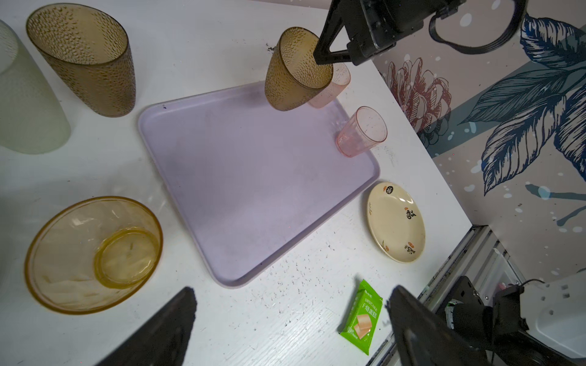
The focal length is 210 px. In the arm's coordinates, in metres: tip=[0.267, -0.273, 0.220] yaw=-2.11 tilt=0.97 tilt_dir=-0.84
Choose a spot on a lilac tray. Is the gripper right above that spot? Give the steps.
Lilac tray: at (259, 177)
Going straight down, the gripper lands at: (226, 289)
Offset right in the image ≈ 0.035 m
Offset up in the image ≈ 0.152 m
Image right, in the arm's axes = (cos(yaw), sin(yaw)) = (cos(-2.11), sin(-2.11)) = (-0.513, -0.858)
Image up, in the arm's axes = (-sin(yaw), cos(yaw)) = (0.858, -0.513)
Move = offset right × image right + offset up × image up = 0.035 × (-0.513, -0.858) + 0.152 × (0.858, -0.513) = (0.112, -0.108) m
Target = tip + move = (0.267, -0.273) + (0.112, -0.108) = (0.379, -0.381) m
Length of the move = √(0.112² + (-0.108)²) = 0.156 m
Lined up (within 0.02 m)? 0.156 ≥ 0.02, so no
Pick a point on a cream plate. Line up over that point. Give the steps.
Cream plate: at (393, 215)
Going straight down, the gripper lands at: (226, 289)
Offset right in the image ≈ 0.325 m
Offset up in the image ≈ 0.123 m
Image right, in the arm's axes = (cos(yaw), sin(yaw)) = (cos(-2.11), sin(-2.11)) = (-0.513, -0.858)
Image up, in the arm's axes = (-sin(yaw), cos(yaw)) = (0.858, -0.513)
Move = offset right × image right + offset up × image up = 0.325 × (-0.513, -0.858) + 0.123 × (0.858, -0.513) = (-0.061, -0.342) m
Target = tip + move = (0.267, -0.273) + (-0.061, -0.342) = (0.206, -0.615) m
Length of the move = √((-0.061)² + (-0.342)²) = 0.347 m
Lined up before the move (within 0.02 m)? 0.347 ≥ 0.02, so no
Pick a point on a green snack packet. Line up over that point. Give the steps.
Green snack packet: at (361, 324)
Going straight down, the gripper lands at: (226, 289)
Offset right in the image ≈ 0.201 m
Offset up in the image ≈ -0.048 m
Image right, in the arm's axes = (cos(yaw), sin(yaw)) = (cos(-2.11), sin(-2.11)) = (-0.513, -0.858)
Image up, in the arm's axes = (-sin(yaw), cos(yaw)) = (0.858, -0.513)
Move = offset right × image right + offset up × image up = 0.201 × (-0.513, -0.858) + (-0.048) × (0.858, -0.513) = (-0.144, -0.148) m
Target = tip + move = (0.267, -0.273) + (-0.144, -0.148) = (0.123, -0.421) m
Length of the move = √((-0.144)² + (-0.148)²) = 0.206 m
Lined up before the move (within 0.02 m)? 0.206 ≥ 0.02, so no
